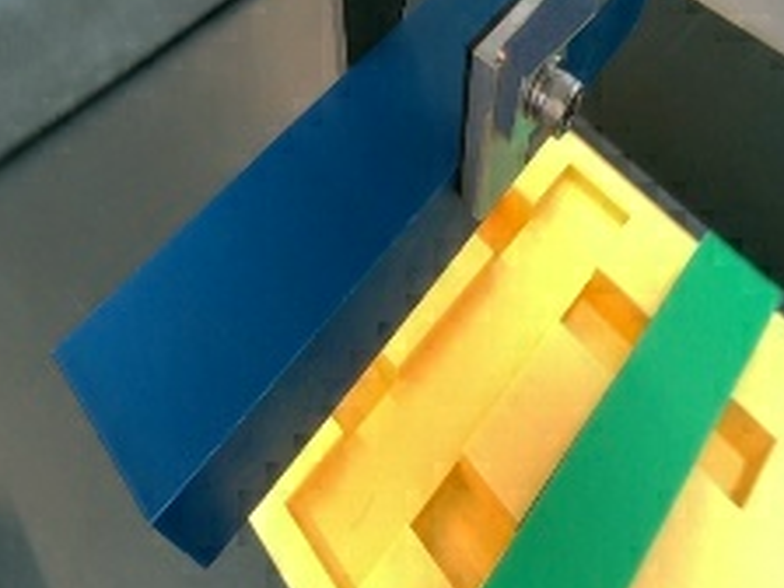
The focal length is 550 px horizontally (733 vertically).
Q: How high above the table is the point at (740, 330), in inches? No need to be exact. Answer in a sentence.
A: Relative to the table, the height of the point at (740, 330) is 3 inches.
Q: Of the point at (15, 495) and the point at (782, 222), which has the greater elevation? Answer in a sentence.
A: Of the point at (15, 495) and the point at (782, 222), the point at (782, 222) is higher.
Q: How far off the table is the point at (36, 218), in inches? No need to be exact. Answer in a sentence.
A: The point at (36, 218) is 0 inches above the table.
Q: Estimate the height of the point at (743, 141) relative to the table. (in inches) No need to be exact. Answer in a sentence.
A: Measured up from the table, the point at (743, 141) is at 2 inches.
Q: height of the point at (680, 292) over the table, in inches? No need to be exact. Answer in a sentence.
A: Measured up from the table, the point at (680, 292) is at 3 inches.
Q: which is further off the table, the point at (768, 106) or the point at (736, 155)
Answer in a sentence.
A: Of the point at (768, 106) and the point at (736, 155), the point at (768, 106) is higher.
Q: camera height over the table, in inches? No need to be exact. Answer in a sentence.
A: The lens's height over the table is 11 inches.
